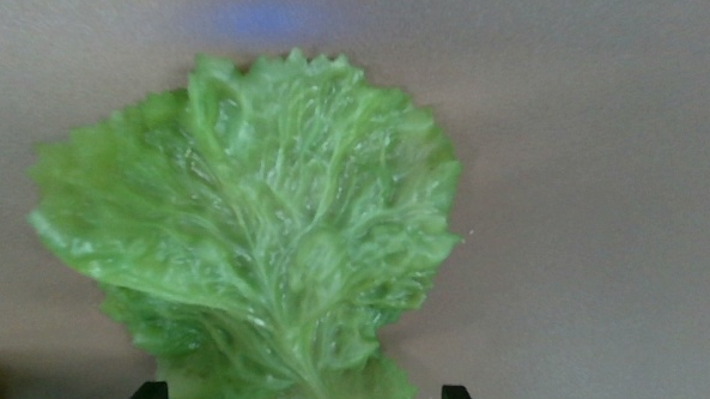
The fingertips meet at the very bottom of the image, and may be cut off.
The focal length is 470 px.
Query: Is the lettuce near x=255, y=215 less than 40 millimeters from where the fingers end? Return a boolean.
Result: False
